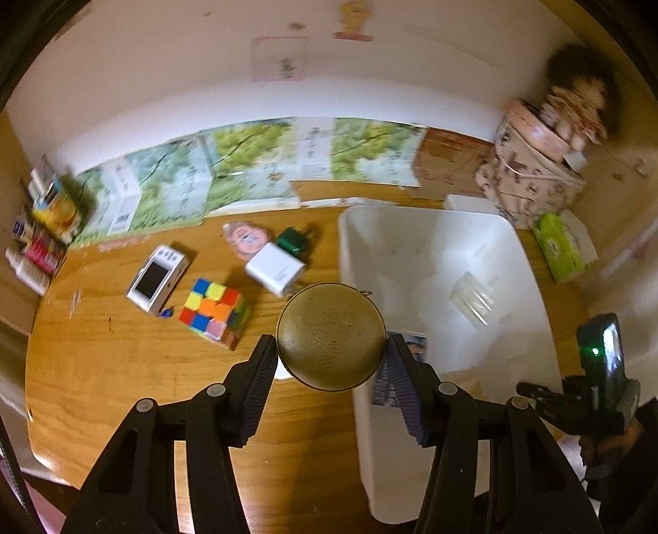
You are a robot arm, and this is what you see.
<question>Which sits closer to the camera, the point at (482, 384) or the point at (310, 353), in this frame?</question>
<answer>point at (310, 353)</answer>
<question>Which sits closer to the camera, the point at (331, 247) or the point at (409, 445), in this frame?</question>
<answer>point at (409, 445)</answer>
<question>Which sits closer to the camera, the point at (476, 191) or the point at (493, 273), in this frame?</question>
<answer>point at (493, 273)</answer>
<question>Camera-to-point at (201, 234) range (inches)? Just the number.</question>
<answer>13.5</answer>
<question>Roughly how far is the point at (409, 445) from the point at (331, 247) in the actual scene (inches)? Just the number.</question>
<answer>10.6</answer>
